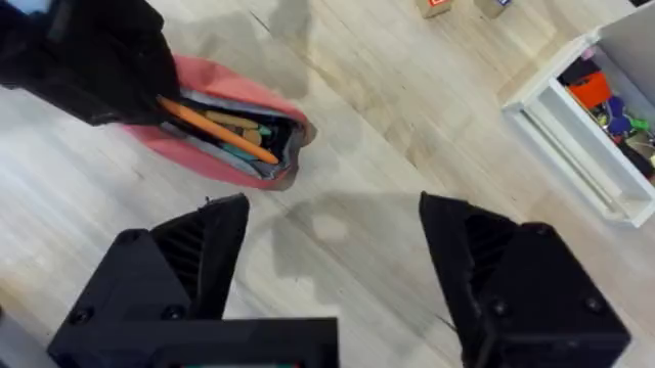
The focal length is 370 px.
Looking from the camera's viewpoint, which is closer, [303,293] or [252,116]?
[252,116]

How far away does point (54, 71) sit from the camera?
0.614 feet

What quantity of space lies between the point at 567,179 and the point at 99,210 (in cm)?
51.9

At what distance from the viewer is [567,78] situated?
39.5 centimetres

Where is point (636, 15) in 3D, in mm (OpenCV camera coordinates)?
(266, -143, 328)

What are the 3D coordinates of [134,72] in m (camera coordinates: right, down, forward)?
(-0.125, -0.068, 0.237)

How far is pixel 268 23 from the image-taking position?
0.41 m

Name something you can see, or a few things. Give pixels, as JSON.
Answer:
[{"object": "bag", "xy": [221, 129]}]

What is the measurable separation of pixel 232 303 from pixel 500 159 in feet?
1.11

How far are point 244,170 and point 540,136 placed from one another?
32.5 centimetres

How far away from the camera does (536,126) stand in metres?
0.42

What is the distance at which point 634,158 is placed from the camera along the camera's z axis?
1.304ft

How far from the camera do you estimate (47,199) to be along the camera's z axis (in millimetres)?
397

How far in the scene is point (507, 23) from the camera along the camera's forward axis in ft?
1.40

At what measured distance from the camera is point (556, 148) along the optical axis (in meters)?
0.42

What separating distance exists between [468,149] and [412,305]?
18.5 cm

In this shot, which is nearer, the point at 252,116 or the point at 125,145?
the point at 252,116
